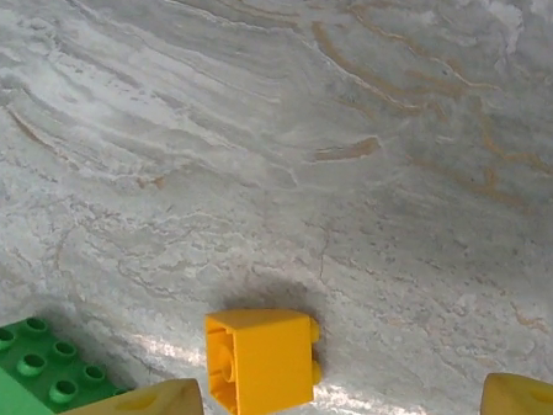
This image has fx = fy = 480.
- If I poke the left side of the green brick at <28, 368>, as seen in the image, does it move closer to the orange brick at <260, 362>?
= yes
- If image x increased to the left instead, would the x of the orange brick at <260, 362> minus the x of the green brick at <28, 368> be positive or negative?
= negative
